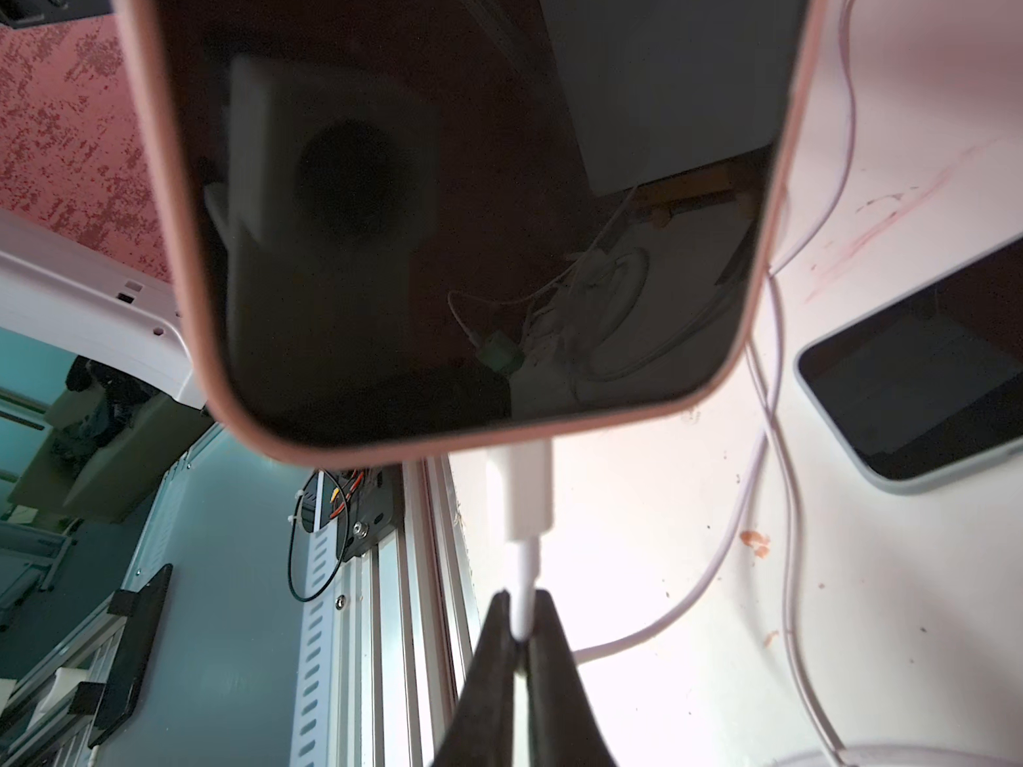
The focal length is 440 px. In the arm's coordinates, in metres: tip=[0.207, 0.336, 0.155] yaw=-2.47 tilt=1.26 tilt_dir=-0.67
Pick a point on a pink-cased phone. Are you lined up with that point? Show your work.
Pink-cased phone: at (140, 48)
Going straight down, the gripper lands at: (720, 698)
Offset right in the picture ≈ 0.028 m (as if seen from straight overhead; perspective puts the point's pixel left of the landing spot)
Offset up in the picture ≈ 0.017 m
Picture right, in the arm's axes = (cos(yaw), sin(yaw)) = (cos(-2.47), sin(-2.47)) = (-0.783, -0.622)
Picture up, in the arm's axes = (-sin(yaw), cos(yaw)) = (0.622, -0.783)
Move = offset right × picture right + offset up × picture up = 0.028 × (-0.783, -0.622) + 0.017 × (0.622, -0.783) = (-0.011, -0.031) m
New position = tip + move = (0.207, 0.336) + (-0.011, -0.031) = (0.196, 0.305) m
Length of the move = √((-0.011)² + (-0.031)²) = 0.033 m
Lined up (within 0.02 m)? 0.033 ≥ 0.02, so no
